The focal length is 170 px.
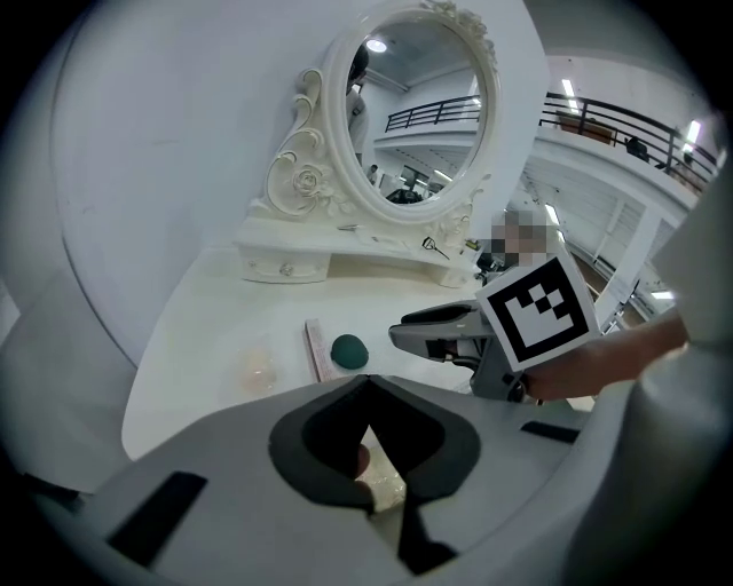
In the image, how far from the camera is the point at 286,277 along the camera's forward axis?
0.318 meters

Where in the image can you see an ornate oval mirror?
[423, 110]

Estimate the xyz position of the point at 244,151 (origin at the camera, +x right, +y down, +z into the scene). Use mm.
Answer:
(-258, -296, 258)

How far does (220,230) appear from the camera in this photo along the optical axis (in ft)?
1.086

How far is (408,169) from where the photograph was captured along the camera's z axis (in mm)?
5020

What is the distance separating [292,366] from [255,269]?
0.195 meters

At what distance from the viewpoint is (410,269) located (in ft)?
1.938

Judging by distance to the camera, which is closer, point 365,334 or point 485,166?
point 365,334

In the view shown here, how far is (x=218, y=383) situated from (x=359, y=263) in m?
0.424

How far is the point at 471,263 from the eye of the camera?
0.613m

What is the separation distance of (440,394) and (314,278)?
0.322m

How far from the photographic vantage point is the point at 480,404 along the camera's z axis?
0.063 meters

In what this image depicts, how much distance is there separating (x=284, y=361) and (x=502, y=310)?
0.776 feet

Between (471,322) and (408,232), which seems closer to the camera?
(471,322)

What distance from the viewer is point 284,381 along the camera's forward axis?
0.602 ft

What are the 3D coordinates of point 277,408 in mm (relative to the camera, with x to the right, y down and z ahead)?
(-40, 52, 64)

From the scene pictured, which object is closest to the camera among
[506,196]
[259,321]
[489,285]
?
[489,285]

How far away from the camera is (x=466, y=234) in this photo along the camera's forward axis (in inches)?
23.69
